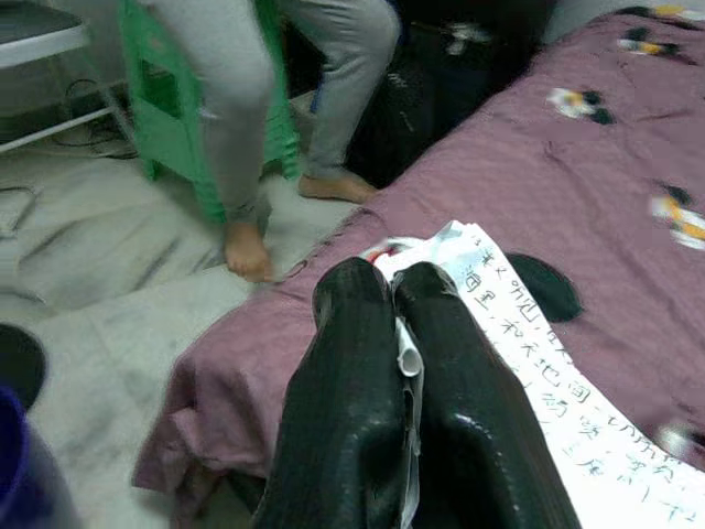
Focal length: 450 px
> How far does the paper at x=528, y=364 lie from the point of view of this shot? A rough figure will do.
It's about 11 centimetres away.
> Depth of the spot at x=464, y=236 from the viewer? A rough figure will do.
I'd estimate 11 centimetres.
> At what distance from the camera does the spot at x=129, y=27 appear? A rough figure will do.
It's 96 centimetres away.
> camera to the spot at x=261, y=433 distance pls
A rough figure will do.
It's about 35 centimetres away.
